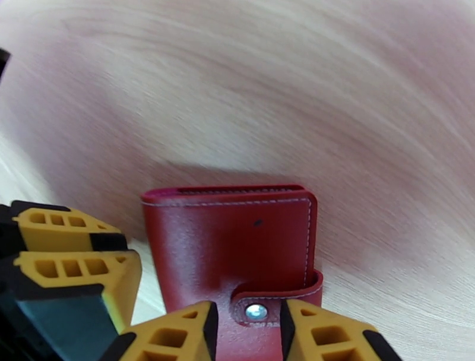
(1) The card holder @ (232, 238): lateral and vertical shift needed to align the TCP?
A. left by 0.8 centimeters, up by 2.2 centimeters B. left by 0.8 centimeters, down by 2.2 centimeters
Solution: A.
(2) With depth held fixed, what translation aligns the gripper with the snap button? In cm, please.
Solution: right by 0.1 centimeters, down by 0.9 centimeters
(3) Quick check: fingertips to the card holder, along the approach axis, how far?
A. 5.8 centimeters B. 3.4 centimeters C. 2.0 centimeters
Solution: C.
